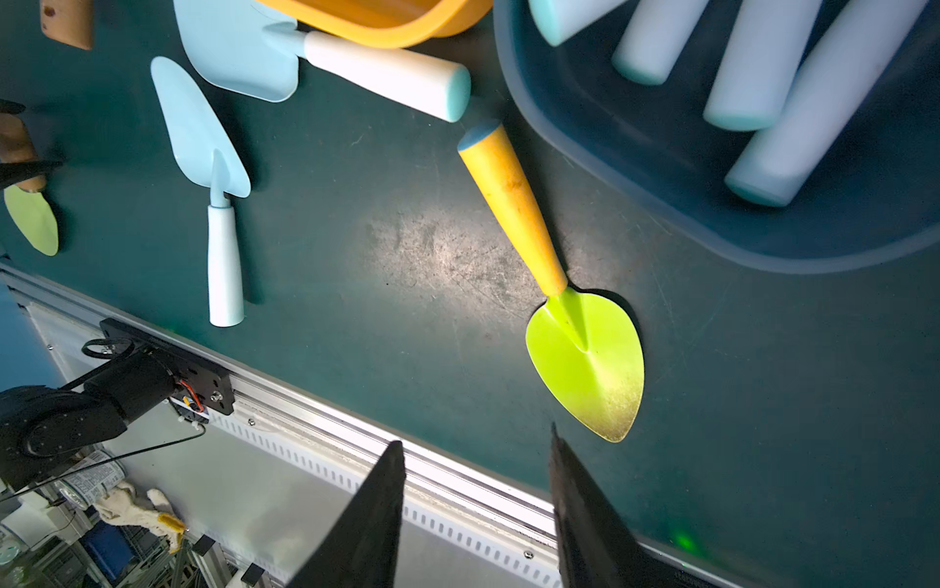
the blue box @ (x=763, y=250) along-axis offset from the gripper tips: 2.0 inches.
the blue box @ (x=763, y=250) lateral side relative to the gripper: Right.
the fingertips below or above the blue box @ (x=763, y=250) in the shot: Below.
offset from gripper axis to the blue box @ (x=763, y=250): Right by 4.0 inches, up by 1.7 inches.
